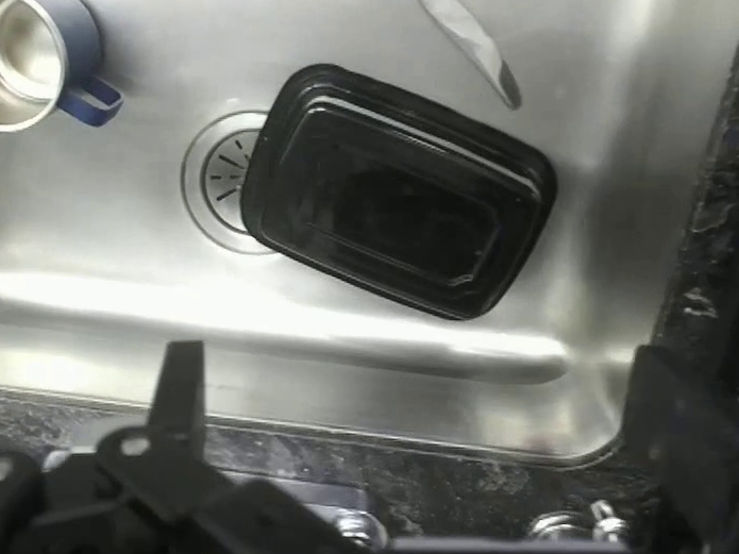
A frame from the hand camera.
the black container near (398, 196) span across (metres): 0.14
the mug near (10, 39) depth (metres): 0.56
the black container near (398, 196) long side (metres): 0.21
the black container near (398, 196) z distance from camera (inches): 22
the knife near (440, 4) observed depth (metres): 0.54
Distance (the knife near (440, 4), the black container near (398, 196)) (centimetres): 13
